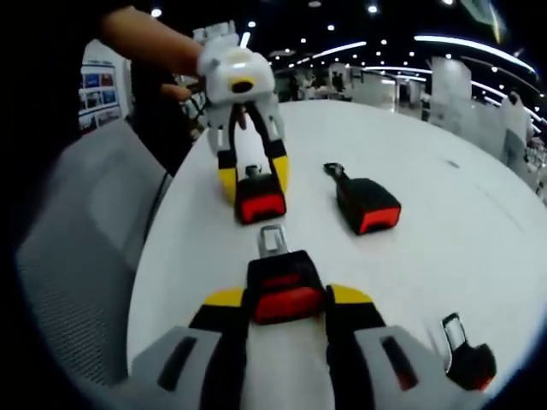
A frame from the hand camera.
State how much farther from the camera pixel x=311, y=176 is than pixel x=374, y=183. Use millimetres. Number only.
81
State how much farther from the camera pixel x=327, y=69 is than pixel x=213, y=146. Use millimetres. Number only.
3928
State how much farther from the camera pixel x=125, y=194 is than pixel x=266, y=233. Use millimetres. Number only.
27
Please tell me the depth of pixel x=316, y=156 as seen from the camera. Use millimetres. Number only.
320
